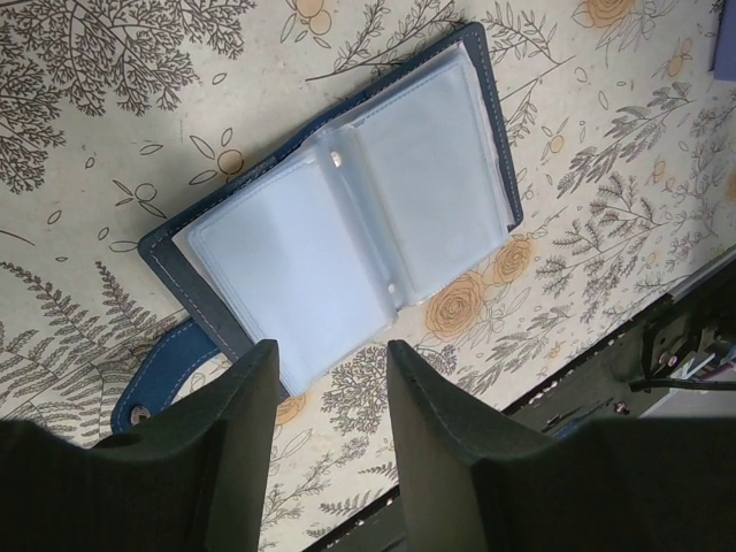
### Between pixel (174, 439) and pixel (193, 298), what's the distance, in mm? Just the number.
119

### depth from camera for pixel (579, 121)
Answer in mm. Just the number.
260

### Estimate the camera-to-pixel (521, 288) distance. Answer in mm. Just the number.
293

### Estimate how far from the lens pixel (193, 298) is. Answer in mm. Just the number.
182

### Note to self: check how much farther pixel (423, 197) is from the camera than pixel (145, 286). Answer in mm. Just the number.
33

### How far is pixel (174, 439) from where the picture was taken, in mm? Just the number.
70

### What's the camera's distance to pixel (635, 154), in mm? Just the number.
296

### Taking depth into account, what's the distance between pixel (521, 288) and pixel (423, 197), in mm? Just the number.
112

